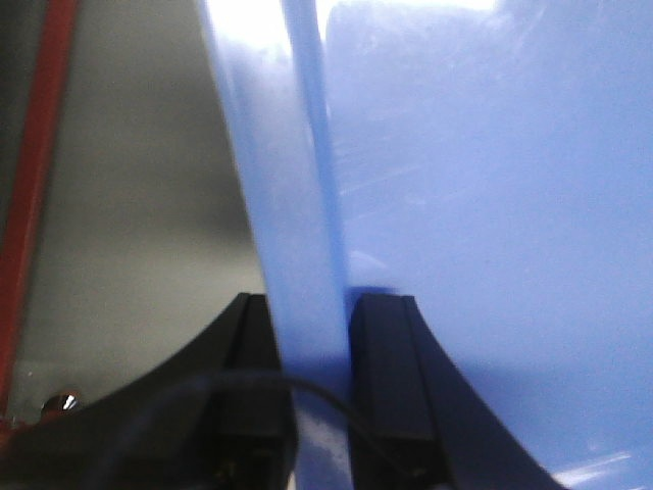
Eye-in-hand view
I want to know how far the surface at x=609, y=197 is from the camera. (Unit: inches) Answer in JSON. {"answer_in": 5.2}
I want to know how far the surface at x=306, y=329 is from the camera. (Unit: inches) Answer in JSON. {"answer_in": 3.5}
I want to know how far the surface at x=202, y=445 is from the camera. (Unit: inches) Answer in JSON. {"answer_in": 2.7}
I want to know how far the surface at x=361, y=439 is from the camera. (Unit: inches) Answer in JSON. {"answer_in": 3.0}
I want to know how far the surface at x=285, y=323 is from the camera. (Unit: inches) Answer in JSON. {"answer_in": 3.5}
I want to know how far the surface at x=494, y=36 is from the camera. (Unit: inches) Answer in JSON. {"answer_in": 4.6}
